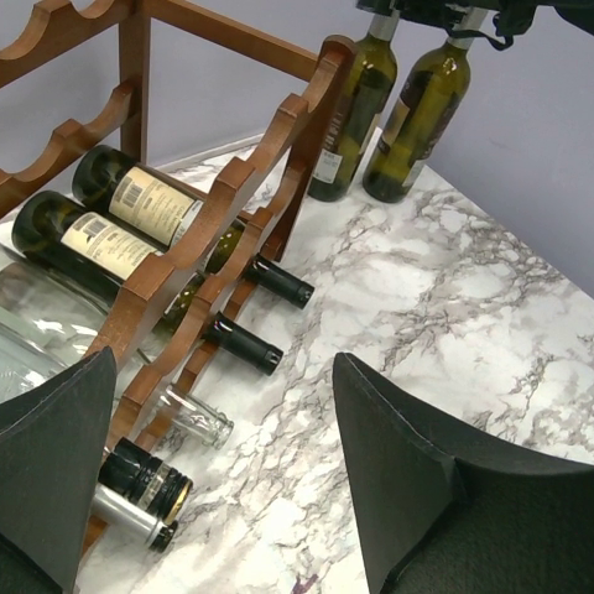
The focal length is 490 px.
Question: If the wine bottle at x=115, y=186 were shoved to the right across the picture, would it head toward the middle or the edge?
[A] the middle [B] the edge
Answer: [A] the middle

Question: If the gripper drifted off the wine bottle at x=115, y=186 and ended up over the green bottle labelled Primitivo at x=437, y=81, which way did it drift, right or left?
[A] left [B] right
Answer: [B] right

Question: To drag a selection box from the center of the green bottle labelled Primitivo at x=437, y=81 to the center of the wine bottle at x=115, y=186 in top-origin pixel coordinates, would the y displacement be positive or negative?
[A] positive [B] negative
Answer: [A] positive

